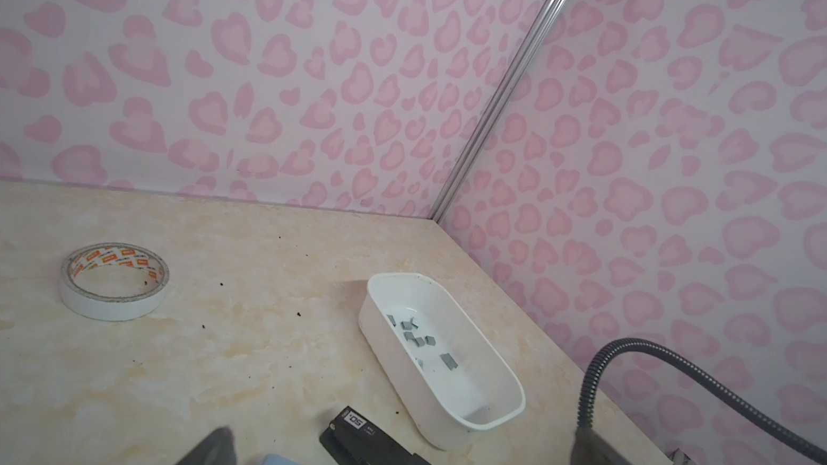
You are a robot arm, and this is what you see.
To measure how far the tape roll seen at (113,281) is from the gripper, holding the tape's zero end at the tape roll seen at (113,281), which way would the tape run as seen from the camera, left or right?

right

Reading this image like a line of English text, which would you reach first, the tape roll seen at (113,281) or the long black stapler seen at (389,463)?

the tape roll

After turning the picture upside down, would the long black stapler seen at (389,463) end up nearer the bottom edge than the tape roll seen at (113,281)?

no

